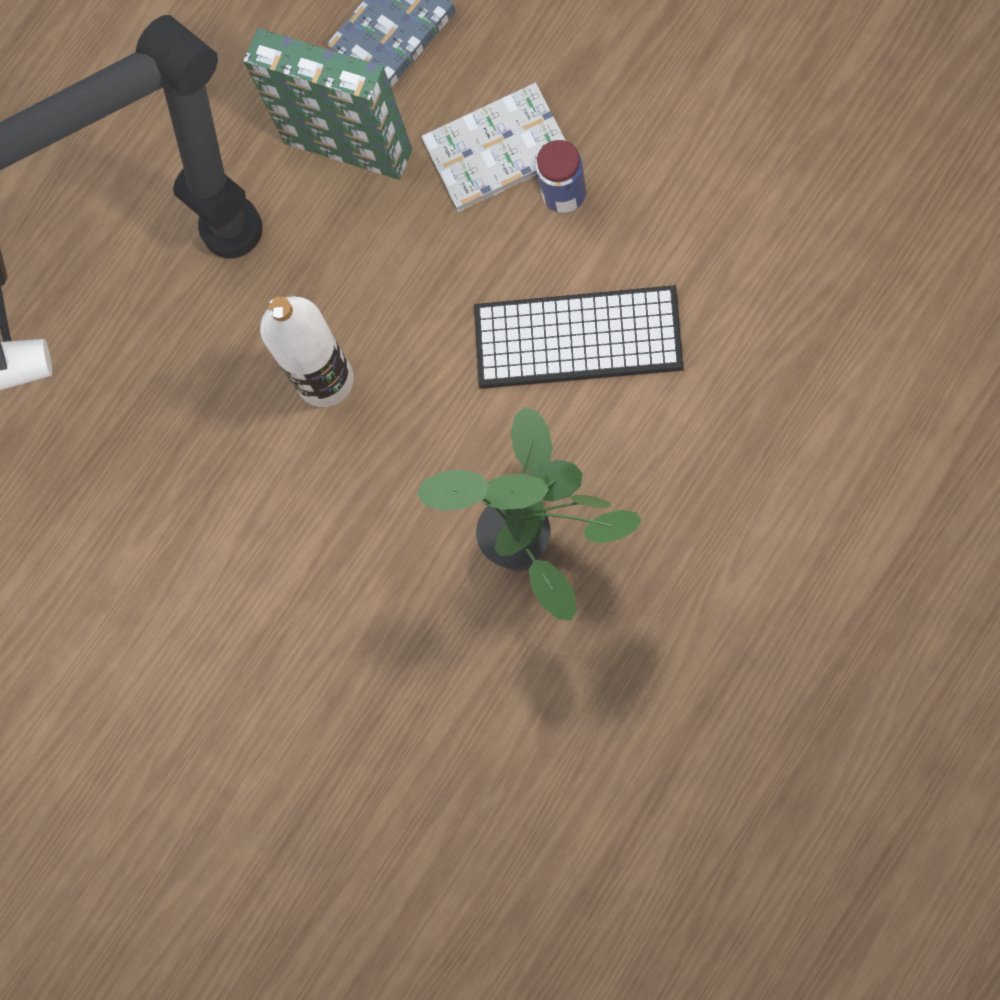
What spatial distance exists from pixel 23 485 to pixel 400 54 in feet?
2.868

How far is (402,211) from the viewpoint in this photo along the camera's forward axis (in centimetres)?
287.9

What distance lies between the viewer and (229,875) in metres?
2.654

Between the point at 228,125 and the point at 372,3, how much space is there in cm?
29.4

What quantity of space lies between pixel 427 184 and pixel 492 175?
0.104 meters

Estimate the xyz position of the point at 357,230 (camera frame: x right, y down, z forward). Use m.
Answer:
(-0.217, -0.411, 2.879)

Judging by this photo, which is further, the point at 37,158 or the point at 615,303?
the point at 37,158

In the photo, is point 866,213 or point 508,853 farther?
point 866,213

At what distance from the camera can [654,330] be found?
9.092 ft

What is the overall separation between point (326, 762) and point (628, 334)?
2.492 ft

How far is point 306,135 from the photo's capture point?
285.6cm

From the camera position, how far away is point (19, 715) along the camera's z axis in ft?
9.004

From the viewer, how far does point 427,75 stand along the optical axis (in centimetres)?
293.2

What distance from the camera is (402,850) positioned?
103.85 inches

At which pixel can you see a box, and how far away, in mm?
[329,103], 2698 mm

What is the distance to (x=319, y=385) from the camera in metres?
2.719

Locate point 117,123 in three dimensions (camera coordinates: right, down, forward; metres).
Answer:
(-0.601, -0.591, 2.967)

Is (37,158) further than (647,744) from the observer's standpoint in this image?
Yes

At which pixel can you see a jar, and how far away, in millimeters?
(561, 176), 2731 millimeters
